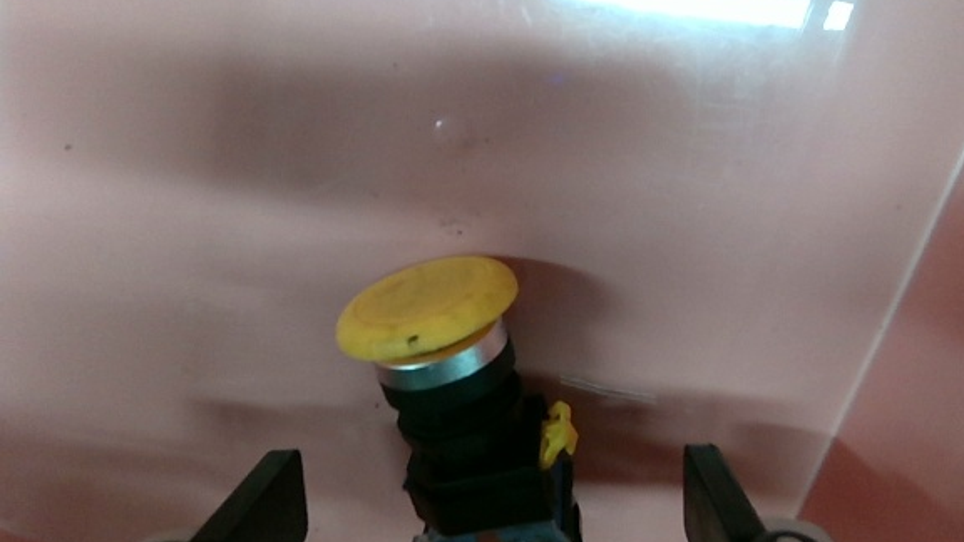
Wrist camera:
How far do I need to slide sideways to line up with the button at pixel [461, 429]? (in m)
It's 0.006 metres to the left.

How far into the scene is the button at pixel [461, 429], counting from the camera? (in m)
The depth is 0.133 metres.

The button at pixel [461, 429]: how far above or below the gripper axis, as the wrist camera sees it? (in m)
Target offset 0.025 metres up.

